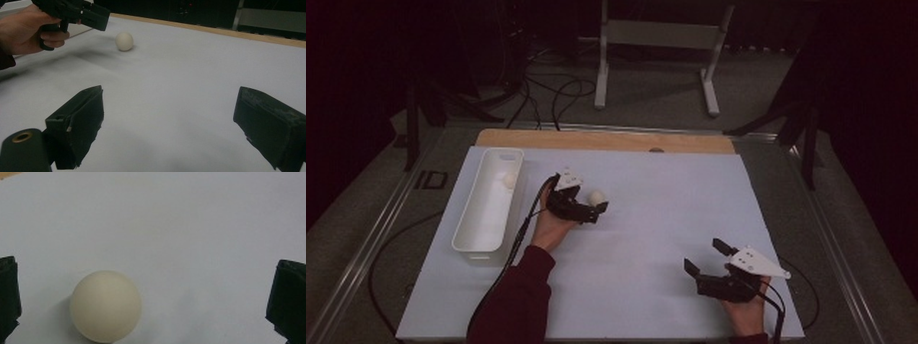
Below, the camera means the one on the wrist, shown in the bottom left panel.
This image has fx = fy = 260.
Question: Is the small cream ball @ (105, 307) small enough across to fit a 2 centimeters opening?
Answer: No.

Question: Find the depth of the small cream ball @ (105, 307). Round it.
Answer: 13 centimeters.

